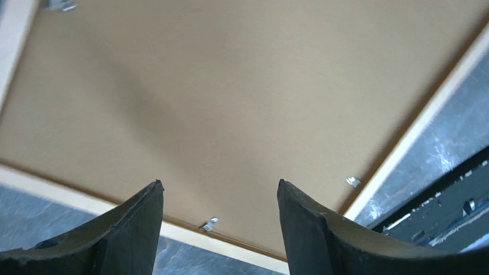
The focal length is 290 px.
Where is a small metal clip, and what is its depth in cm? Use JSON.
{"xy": [67, 3], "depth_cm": 19.5}
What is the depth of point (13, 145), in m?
0.224
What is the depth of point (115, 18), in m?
0.204
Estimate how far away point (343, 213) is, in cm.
31.6
